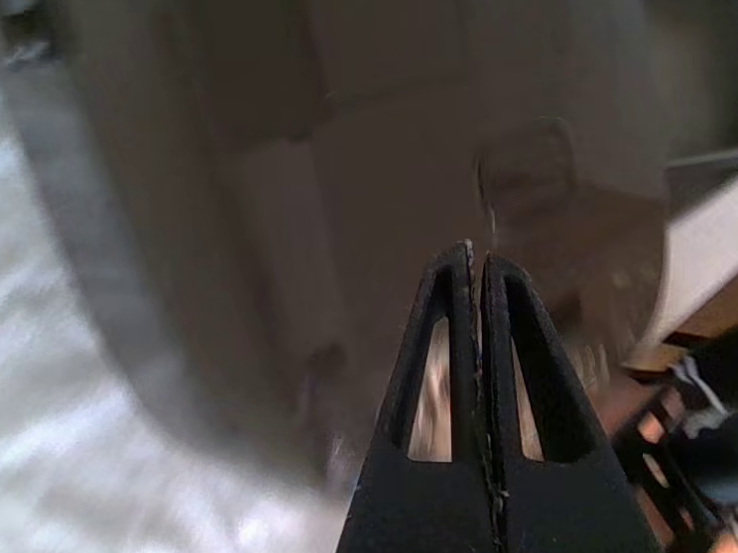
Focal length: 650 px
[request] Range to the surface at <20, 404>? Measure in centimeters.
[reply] 29.6
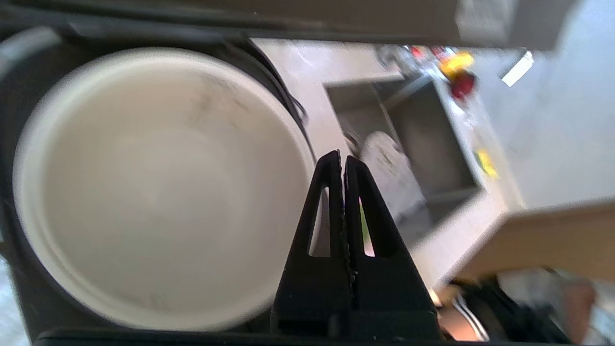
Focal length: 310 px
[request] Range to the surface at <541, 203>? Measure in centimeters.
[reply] 91.5
